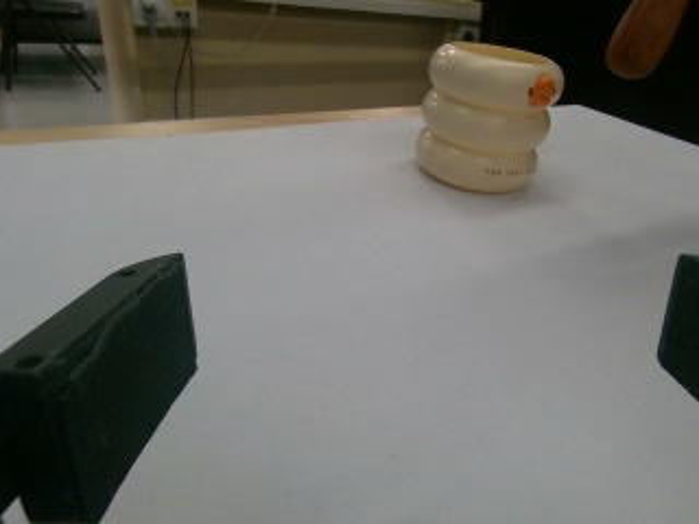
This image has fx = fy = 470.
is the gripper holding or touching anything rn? No, it's empty.
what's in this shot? A white tabletop with a glossy cream ringed container near the far edge, part of a brown rounded object at the top right, and dark gripper fingers on both sides.
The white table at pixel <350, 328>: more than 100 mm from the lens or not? Yes
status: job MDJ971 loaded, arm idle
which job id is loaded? The loaded job is MDJ971.
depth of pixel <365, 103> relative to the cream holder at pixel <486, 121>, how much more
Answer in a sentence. Compared with the cream holder at pixel <486, 121>, pixel <365, 103> is farther from the lens by 1455 mm.
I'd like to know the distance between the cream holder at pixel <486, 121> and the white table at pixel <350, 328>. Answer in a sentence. distance from the cream holder at pixel <486, 121> to the white table at pixel <350, 328> is roughly 204 mm
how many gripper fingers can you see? Two gripper fingers are visible.
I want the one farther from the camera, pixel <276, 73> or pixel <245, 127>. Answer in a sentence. Seen from the camera, of pixel <276, 73> and pixel <245, 127> the further one is pixel <276, 73>.
